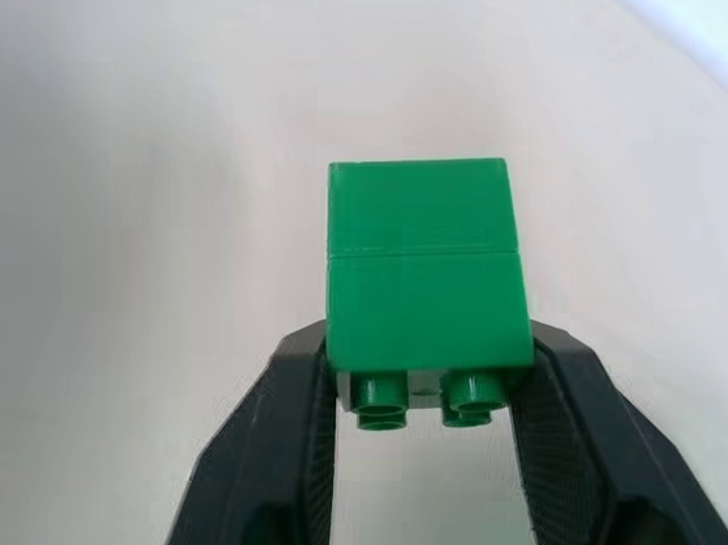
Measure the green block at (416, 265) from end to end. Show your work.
Actual span ≈ 3.1 cm
Edges: (328, 268), (520, 263)
Span in pixels = √((520 − 328)² + (268 − 263)²) = 192 px
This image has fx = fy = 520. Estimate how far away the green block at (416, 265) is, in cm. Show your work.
Depth = focal length × actual span ÷ span in pixels = 520 × 3.1 ÷ 192 = 8.4 cm
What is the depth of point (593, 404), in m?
0.066
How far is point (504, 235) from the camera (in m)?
0.086
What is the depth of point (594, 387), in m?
0.068
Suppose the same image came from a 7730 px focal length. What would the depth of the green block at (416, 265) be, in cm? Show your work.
Depth = focal length × actual span ÷ span in pixels = 7730 × 3.1 ÷ 192 = 124.8 cm
